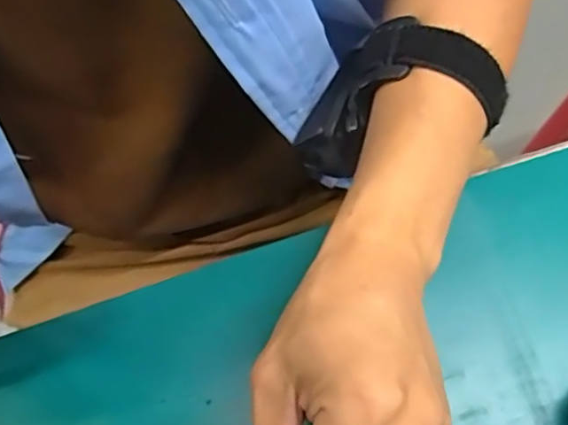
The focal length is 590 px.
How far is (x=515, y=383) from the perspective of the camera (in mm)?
264

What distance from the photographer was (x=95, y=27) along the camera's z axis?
0.977ft

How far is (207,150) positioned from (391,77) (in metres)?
0.140

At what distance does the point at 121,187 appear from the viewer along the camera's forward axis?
1.302ft

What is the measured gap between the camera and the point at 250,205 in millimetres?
452

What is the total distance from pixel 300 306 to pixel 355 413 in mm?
49

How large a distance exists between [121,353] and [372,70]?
0.188 metres

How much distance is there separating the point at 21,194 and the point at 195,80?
0.386 ft

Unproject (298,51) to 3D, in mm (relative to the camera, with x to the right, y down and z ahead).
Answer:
(9, -71, 292)

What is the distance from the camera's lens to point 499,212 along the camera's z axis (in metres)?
0.300

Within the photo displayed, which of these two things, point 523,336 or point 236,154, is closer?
point 523,336

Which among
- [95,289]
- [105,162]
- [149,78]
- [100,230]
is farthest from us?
[95,289]

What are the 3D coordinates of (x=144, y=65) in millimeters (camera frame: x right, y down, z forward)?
(-63, -68, 323)

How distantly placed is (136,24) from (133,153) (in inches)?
3.65

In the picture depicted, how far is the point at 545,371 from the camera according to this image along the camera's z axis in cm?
26.3

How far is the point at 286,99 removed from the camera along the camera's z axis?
31.0cm

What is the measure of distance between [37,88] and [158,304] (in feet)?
0.389

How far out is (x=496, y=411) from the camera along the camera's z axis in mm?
261

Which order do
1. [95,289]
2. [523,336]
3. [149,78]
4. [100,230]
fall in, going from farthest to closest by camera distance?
[95,289]
[100,230]
[149,78]
[523,336]

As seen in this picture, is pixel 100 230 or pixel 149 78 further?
pixel 100 230

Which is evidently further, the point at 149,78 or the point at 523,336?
the point at 149,78

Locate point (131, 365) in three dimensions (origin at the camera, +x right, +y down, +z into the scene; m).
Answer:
(-0.076, 0.080, 0.317)

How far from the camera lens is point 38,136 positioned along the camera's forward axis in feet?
1.204
